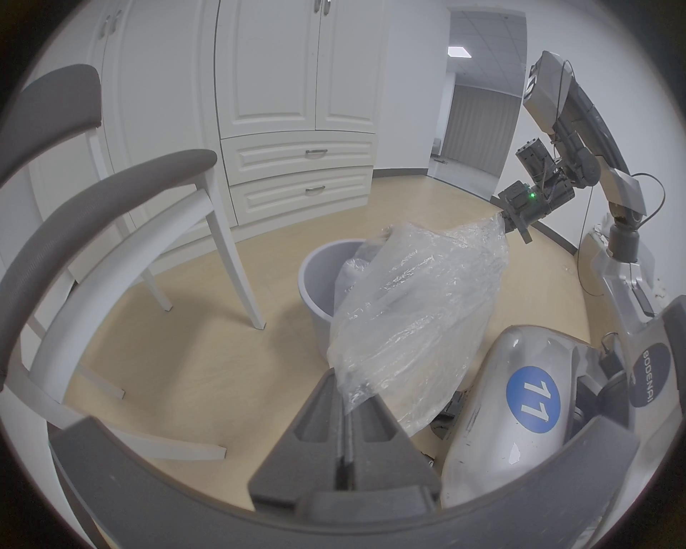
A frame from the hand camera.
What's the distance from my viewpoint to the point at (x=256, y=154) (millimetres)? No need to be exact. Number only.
598

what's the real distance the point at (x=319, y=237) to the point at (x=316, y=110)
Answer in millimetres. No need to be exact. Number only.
571

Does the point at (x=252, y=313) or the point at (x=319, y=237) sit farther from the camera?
point at (x=319, y=237)

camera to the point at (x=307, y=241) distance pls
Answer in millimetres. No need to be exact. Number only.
815

